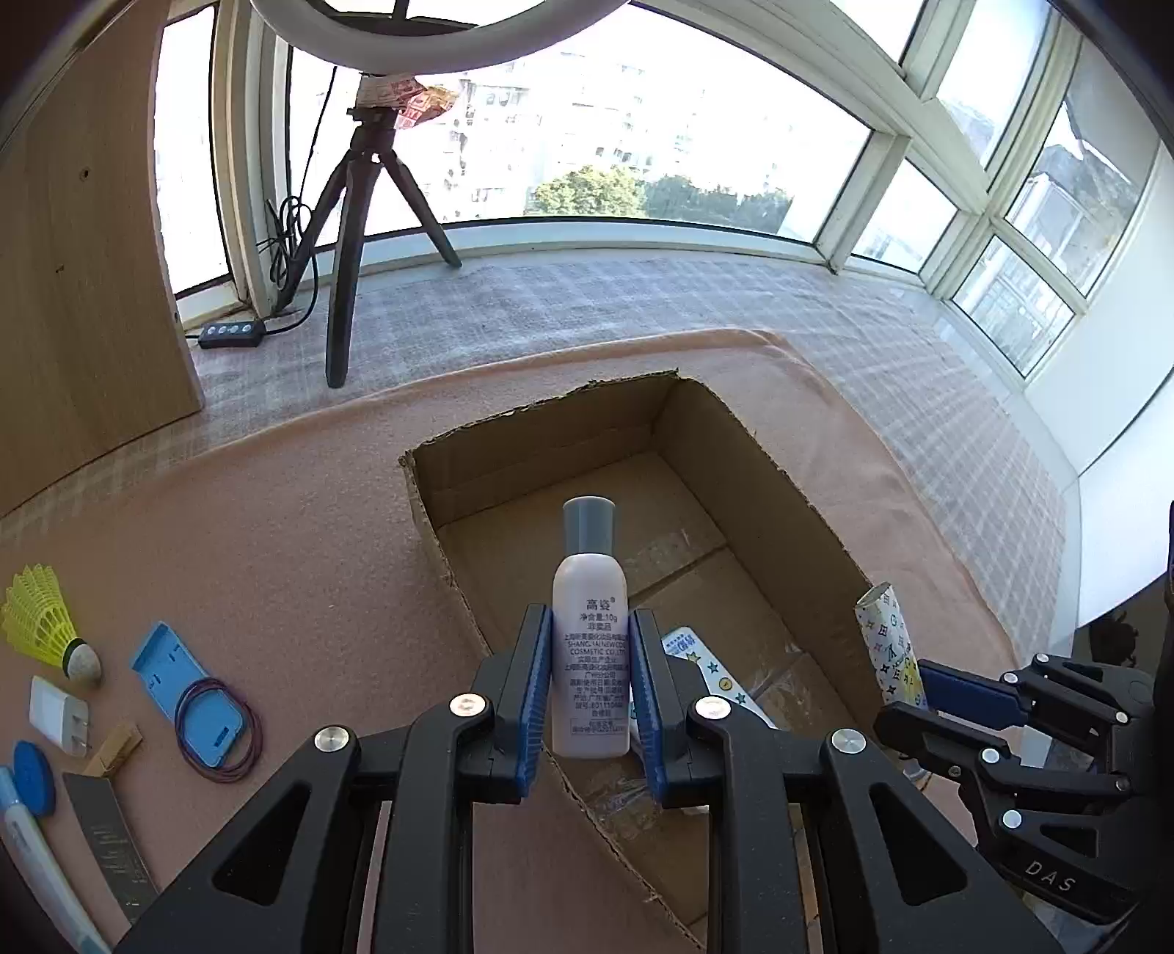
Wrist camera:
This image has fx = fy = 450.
(1) Tell me how wide the white bottle @ 588,667 is. (Unit: cm) Reply in plain English.
Solution: I'd estimate 1.9 cm.
(2) Compute the depth of the white bottle @ 588,667 in camera coordinates. (Unit: cm) Reply in plain English.
Solution: It's roughly 10.8 cm from the lens.
